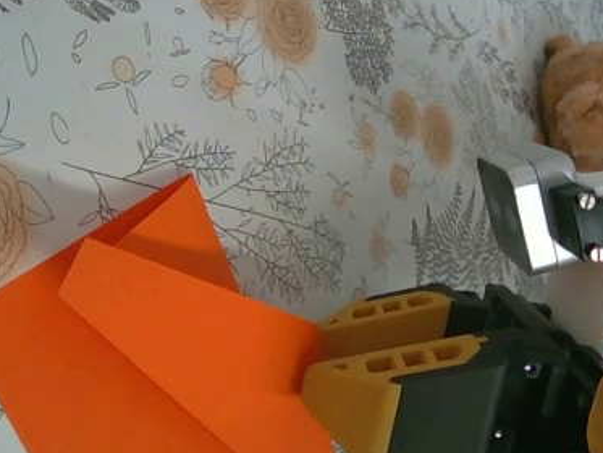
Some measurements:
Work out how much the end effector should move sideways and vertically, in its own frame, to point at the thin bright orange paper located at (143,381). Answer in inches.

1.8 inches left; 3.3 inches down

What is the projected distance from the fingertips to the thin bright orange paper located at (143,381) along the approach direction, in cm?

about 9.2 centimeters

